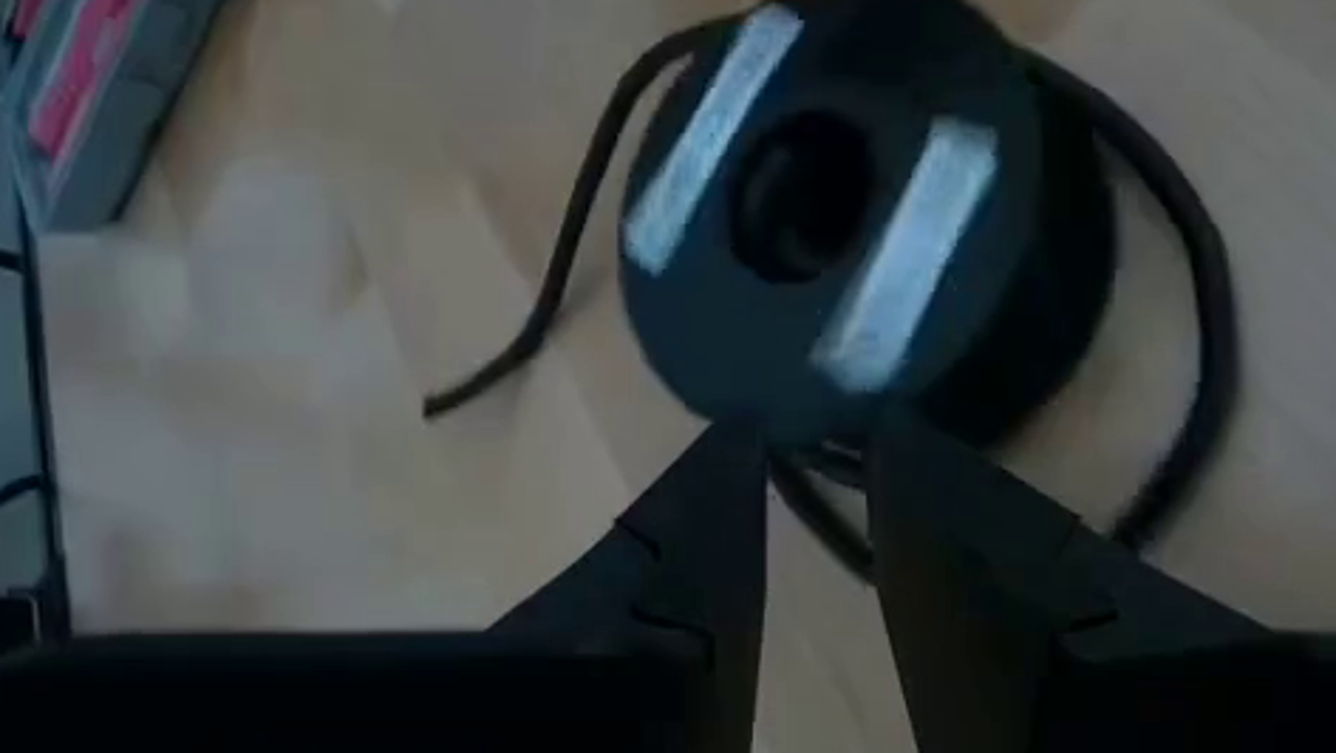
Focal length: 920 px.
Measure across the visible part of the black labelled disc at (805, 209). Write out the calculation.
Physical size ≈ 7.2 cm
Edge pixels: (626, 209), (1110, 209)
Size in pixels = 1110 - 626 = 484 px
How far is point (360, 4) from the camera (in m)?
0.291
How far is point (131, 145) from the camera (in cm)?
36.8
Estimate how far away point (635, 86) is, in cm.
19.7
